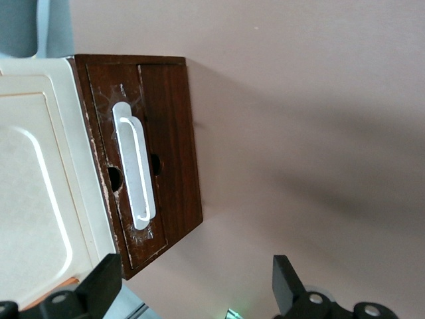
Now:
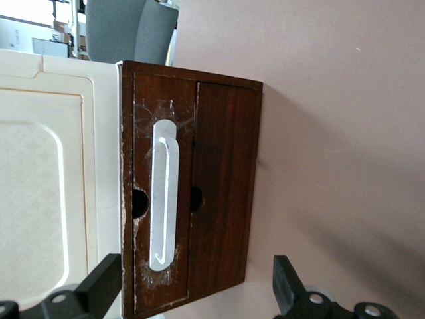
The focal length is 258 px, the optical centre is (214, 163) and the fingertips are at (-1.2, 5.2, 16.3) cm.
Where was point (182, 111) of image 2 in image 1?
[131, 92]
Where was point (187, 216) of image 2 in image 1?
[153, 179]
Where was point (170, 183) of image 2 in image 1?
[141, 153]
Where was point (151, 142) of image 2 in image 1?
[113, 124]
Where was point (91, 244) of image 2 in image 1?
[84, 223]
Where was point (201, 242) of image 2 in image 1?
[168, 198]
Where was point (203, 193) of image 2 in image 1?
[160, 157]
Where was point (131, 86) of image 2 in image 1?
[86, 77]
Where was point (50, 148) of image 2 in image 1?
[27, 147]
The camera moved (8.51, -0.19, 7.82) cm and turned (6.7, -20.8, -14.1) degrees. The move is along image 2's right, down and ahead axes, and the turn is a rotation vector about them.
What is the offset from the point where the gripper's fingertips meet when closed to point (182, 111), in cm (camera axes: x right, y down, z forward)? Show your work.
Match in image 1: (131, 92)
Lens distortion: small
With the camera's turn undone = (131, 92) rotated by (-6.7, 20.8, 14.1) degrees = (242, 120)
Disparity in x = 242 - 182 = 60 px
Pixels from centre = 242 - 214 = 28 px
Depth = (focal length · move right - pixels from centre · move ahead) / disparity = (258 · 8.51 - 28 · 7.82) / 60 = (2195.58 - 218.96) / 60 = 1976.62 / 60 = 32.9 cm
Right of the camera = (x - centre x) · depth / focal length = (182 - 214) · 32.9 / 258 = -4.1 cm
Down from the camera = (y - centre y) · depth / focal length = (111 - 163) · 32.9 / 258 = -6.6 cm
From the fingertips = (right, down, depth) - fingertips = (-4.1, -6.6, 32.9) - (-1.2, 5.2, 16.3) = (-2.9, -11.8, 16.6) cm
Between the fingers? no
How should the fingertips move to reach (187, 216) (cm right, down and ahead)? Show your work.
Match in image 1: (153, 179)
Lens distortion: small
With the camera's turn undone = (153, 179) rotated by (-6.7, 20.8, 14.1) degrees = (241, 205)
Disparity in x = 241 - 187 = 54 px
Pixels from centre = 241 - 214 = 27 px
Depth = (focal length · move right - pixels from centre · move ahead) / disparity = (258 · 8.51 - 27 · 7.82) / 54 = (2195.58 - 211.14) / 54 = 1984.44 / 54 = 36.7 cm
Right of the camera = (x - centre x) · depth / focal length = (187 - 214) · 36.7 / 258 = -3.8 cm
Down from the camera = (y - centre y) · depth / focal length = (216 - 163) · 36.7 / 258 = 7.5 cm
From the fingertips = (right, down, depth) - fingertips = (-3.8, 7.5, 36.7) - (-1.2, 5.2, 16.3) = (-2.6, 2.3, 20.4) cm
Between the fingers? no
